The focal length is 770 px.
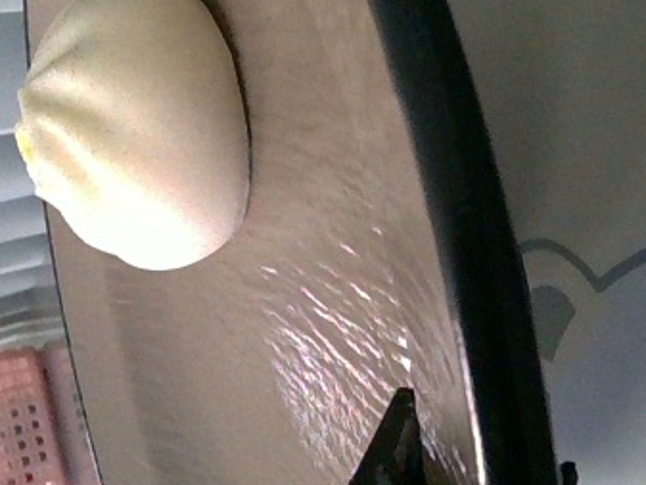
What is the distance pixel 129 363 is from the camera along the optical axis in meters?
0.236

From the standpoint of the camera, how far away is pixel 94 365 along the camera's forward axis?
0.844ft

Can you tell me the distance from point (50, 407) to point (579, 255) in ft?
3.600

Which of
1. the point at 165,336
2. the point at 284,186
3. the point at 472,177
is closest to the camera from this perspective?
the point at 472,177

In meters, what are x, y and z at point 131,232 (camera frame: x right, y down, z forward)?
(-0.034, -0.002, 0.137)

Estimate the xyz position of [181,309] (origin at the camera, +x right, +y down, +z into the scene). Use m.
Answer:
(-0.036, 0.017, 0.196)

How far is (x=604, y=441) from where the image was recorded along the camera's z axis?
0.143m

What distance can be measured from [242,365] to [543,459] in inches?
4.36

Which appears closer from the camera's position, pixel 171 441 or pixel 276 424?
pixel 276 424

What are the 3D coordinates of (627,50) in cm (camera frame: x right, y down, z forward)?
(5.1, -3.2, 12.5)

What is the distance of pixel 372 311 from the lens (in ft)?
0.374

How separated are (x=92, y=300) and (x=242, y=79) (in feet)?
0.449

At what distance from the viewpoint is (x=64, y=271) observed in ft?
0.866

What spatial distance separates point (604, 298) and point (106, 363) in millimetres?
168

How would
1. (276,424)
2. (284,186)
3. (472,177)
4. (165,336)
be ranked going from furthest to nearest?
(165,336) > (276,424) > (284,186) > (472,177)

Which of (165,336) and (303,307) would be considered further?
(165,336)

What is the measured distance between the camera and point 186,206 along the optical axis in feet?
0.443

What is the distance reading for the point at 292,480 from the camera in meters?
0.152

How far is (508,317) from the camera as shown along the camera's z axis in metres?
0.058

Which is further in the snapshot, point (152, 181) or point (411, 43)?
point (152, 181)

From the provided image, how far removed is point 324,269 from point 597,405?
0.062 meters

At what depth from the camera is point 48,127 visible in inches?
5.35

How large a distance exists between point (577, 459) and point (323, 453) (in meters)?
0.053
